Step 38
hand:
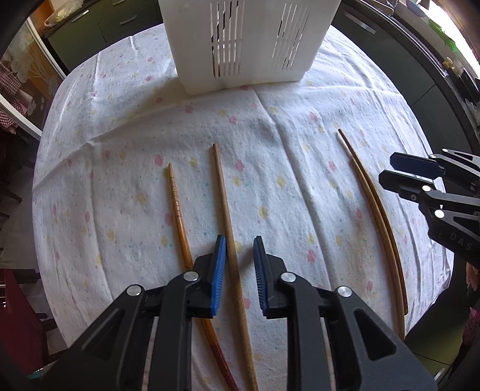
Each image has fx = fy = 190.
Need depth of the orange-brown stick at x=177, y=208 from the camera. 13.2 cm
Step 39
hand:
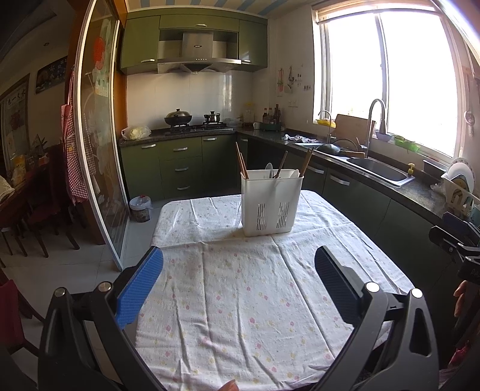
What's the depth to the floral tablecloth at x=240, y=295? 31.1 cm
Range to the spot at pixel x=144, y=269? 8.7 cm
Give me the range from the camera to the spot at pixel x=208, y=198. 66.0 cm
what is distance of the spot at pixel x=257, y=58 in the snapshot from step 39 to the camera 182.7 cm
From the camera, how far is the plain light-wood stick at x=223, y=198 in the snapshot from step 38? 13.7 cm
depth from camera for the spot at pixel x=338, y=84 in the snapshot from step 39 133.2 cm
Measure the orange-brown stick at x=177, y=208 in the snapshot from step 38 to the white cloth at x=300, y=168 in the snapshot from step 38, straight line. 10.2 cm
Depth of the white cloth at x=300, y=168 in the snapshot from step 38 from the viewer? 14.5 cm
